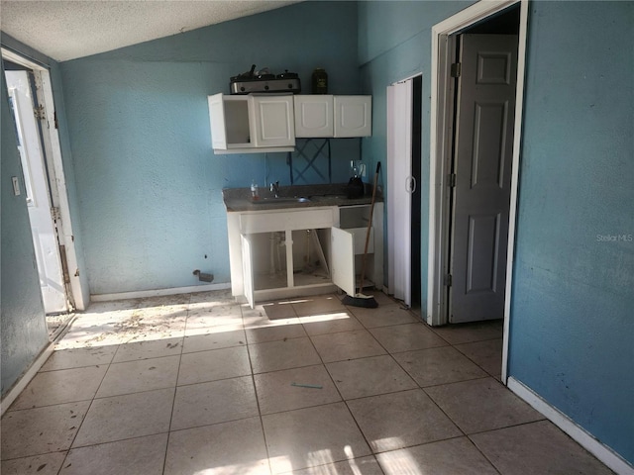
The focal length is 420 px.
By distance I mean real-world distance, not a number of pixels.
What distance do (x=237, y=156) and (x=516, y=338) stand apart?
2873mm

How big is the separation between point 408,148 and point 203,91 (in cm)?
197

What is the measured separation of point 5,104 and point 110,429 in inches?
80.4

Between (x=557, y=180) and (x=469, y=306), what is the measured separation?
1.49m

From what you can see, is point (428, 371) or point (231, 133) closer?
point (428, 371)

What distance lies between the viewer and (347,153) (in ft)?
14.0

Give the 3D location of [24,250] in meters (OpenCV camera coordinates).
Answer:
(-1.87, 0.09, 2.65)

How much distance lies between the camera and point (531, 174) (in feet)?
6.73

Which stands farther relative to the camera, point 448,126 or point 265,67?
point 265,67

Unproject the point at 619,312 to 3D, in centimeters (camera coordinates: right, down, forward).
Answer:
(121, 30, 166)

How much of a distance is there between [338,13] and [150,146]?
219cm

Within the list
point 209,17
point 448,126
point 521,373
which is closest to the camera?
point 521,373

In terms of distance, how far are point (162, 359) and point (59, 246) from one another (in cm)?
156

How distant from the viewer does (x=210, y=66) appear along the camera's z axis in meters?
3.82

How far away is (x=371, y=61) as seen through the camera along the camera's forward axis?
3.86 metres

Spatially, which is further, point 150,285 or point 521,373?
point 150,285

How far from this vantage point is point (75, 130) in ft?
12.0

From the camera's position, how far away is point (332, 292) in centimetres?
400

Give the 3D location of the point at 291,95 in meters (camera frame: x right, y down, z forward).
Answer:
(-0.23, -1.27, 3.71)

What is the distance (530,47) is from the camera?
1.99 metres

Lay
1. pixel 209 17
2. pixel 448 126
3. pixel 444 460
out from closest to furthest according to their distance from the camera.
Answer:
1. pixel 444 460
2. pixel 448 126
3. pixel 209 17

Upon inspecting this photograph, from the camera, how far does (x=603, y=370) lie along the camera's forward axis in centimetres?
176

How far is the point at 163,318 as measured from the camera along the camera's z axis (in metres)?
3.54
